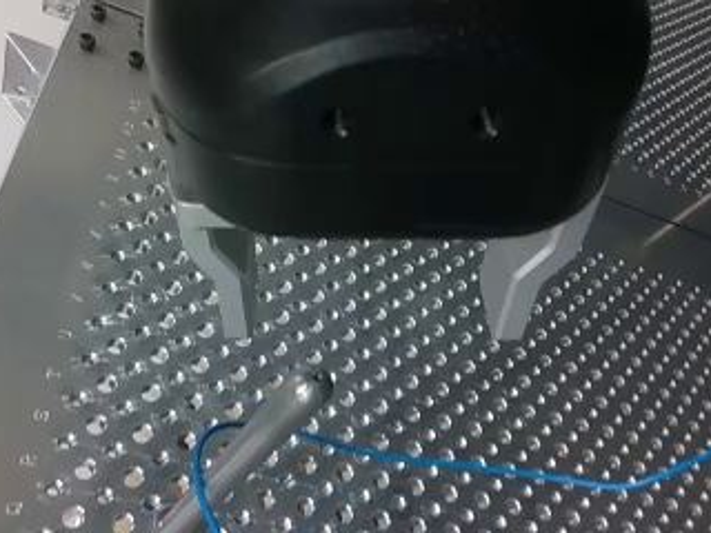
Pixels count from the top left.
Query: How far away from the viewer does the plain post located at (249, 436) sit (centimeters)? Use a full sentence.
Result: From the lens, the plain post located at (249, 436) is about 19 centimetres away.
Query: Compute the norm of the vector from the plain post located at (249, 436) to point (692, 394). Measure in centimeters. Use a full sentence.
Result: Taking depth into account, the plain post located at (249, 436) and point (692, 394) are 40 centimetres apart.
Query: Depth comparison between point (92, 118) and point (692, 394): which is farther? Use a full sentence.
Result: In this photo, of point (92, 118) and point (692, 394), the more distant one is point (692, 394).
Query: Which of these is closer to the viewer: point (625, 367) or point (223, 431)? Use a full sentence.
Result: For point (625, 367) versus point (223, 431), closer to the camera is point (223, 431).
